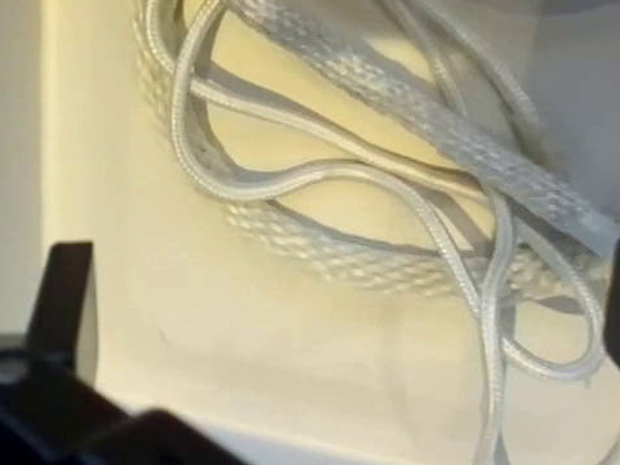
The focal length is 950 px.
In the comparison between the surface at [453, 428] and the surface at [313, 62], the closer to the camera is the surface at [313, 62].
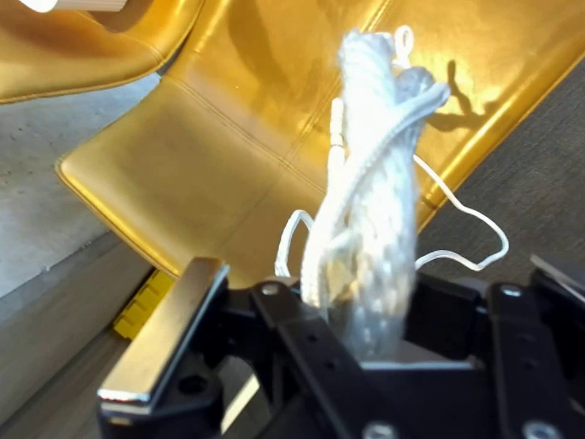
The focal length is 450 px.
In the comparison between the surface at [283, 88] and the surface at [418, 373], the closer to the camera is the surface at [418, 373].
